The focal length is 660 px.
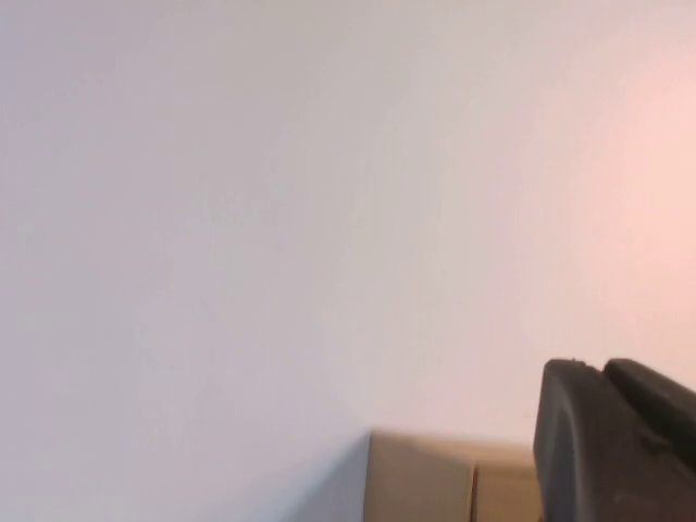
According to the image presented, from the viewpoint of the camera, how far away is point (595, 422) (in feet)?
0.30

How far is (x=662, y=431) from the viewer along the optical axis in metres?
0.09

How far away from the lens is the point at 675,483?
77 mm

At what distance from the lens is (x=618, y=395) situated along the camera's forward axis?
3.93 inches

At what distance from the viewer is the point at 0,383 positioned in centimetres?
55.4

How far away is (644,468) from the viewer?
8.0cm

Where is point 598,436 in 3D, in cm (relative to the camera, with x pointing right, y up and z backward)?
(3.3, -2.2, -8.7)

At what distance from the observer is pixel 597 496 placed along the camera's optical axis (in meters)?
0.07

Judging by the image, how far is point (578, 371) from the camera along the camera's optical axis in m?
0.11

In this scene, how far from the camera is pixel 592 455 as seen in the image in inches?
3.27
